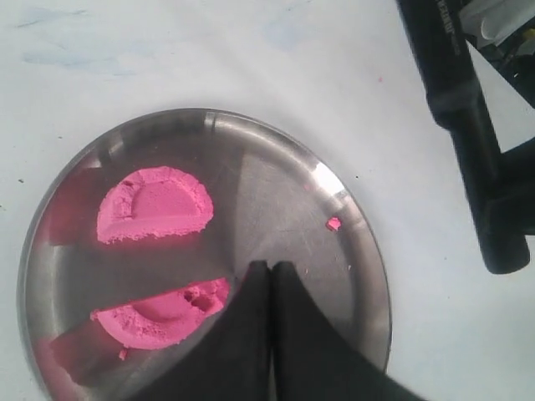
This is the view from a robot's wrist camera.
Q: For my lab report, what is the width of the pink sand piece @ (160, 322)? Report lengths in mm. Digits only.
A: 29
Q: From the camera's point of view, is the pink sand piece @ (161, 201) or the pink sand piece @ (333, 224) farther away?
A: pink sand piece @ (333, 224)
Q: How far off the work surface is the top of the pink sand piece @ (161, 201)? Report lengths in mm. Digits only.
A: 33
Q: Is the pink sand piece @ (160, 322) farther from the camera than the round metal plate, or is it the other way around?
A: round metal plate
